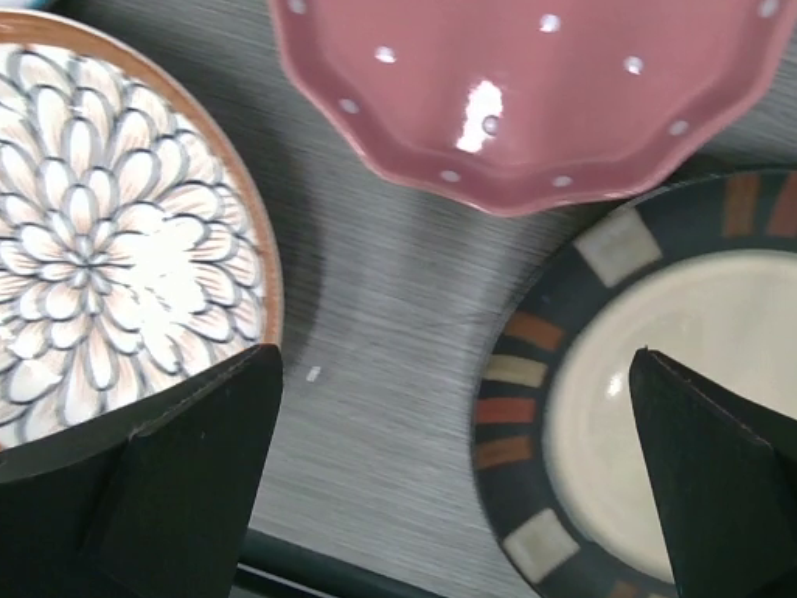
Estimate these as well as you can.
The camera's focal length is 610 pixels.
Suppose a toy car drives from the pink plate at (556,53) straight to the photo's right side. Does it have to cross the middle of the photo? no
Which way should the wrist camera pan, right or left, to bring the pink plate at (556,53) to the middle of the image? right
